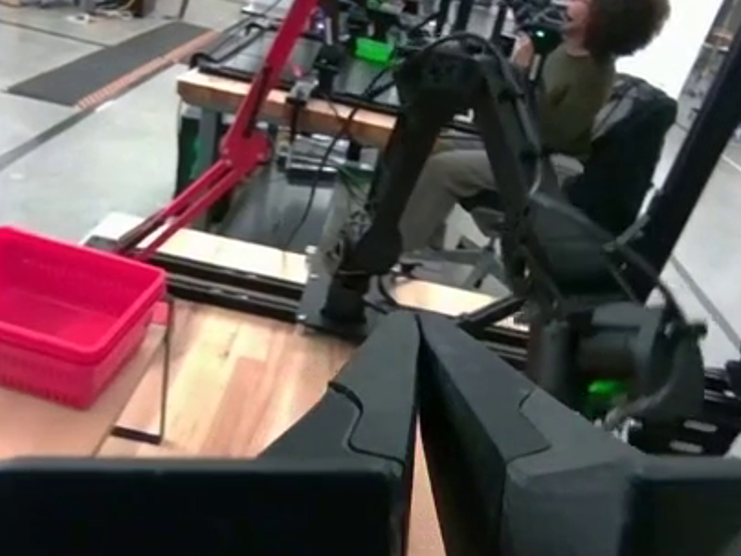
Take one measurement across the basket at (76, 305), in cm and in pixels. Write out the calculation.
Actual size ~ 12.4 cm
Edges: (3, 384), (44, 239)
Size in the image = sqrt((44 - 3)**2 + (384 - 239)**2) = 151 px
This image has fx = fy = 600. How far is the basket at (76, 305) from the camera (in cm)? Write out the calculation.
Depth = focal length * actual size / size in the image = 600 * 12.4 / 151 = 49.3 cm
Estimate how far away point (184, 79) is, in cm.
180.0
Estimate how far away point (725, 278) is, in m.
3.36
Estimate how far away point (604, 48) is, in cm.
185.3
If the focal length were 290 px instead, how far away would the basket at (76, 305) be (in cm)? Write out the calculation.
Depth = focal length * actual size / size in the image = 290 * 12.4 / 151 = 23.8 cm
